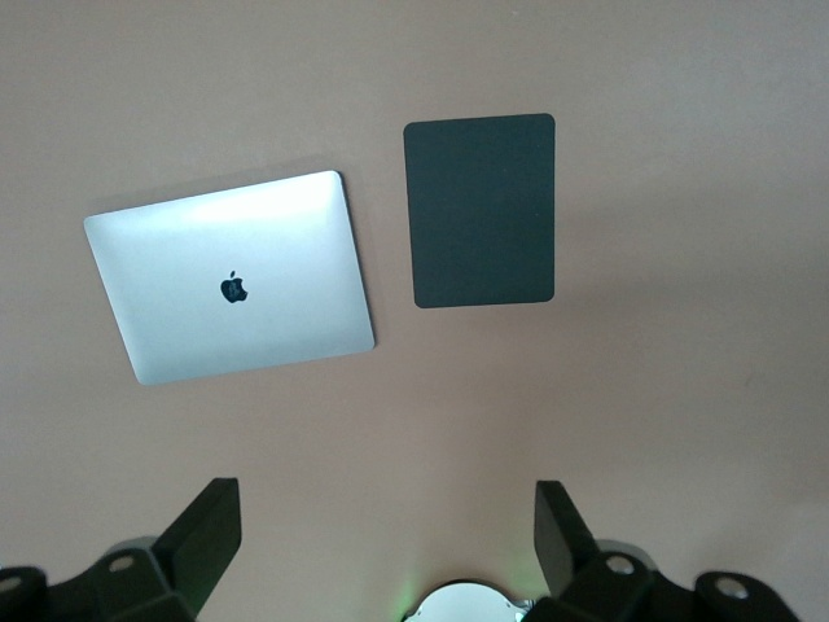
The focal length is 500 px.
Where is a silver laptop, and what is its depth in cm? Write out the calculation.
Position in the image: (237, 279)
Endpoints: (111, 305), (357, 258)
Span in pixels = √((357 - 111)² + (305 - 258)²) = 250 px
Real span ≈ 30.6 cm
Depth = focal length · real span / span in pixels = 500 · 30.6 / 250 = 61.2 cm
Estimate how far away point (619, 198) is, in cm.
56.1
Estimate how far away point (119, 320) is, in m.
0.606
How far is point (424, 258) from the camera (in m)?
0.583
